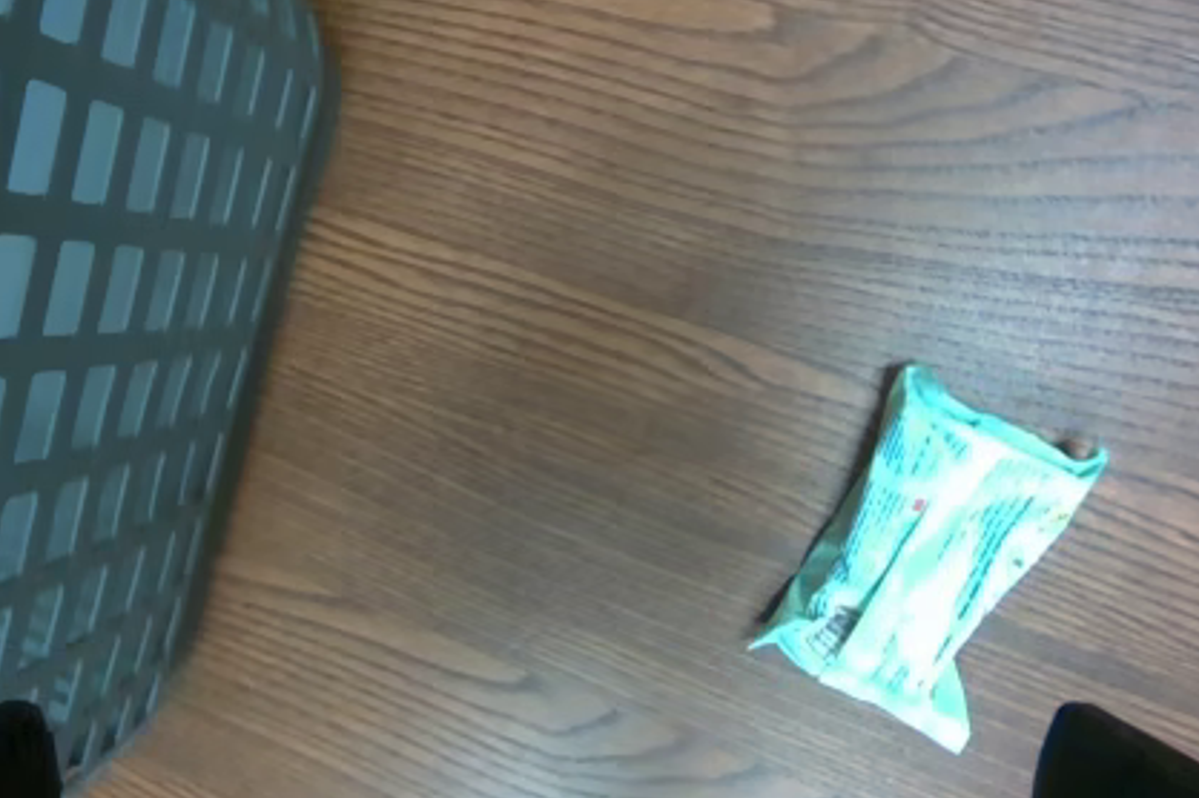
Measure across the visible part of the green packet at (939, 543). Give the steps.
Actual size ~ 11.7 cm
Edge pixels: (857, 697), (1003, 424)
Size in the image = sqrt((1003 - 857)**2 + (697 - 424)**2) = 310 px
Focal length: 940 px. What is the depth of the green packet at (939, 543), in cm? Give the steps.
Distance = focal length * actual size / size in the image = 940 * 11.7 / 310 = 35.5 cm
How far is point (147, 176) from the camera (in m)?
0.269
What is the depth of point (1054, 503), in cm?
33.2
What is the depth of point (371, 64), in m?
0.393
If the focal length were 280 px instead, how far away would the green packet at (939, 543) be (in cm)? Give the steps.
Distance = focal length * actual size / size in the image = 280 * 11.7 / 310 = 10.6 cm
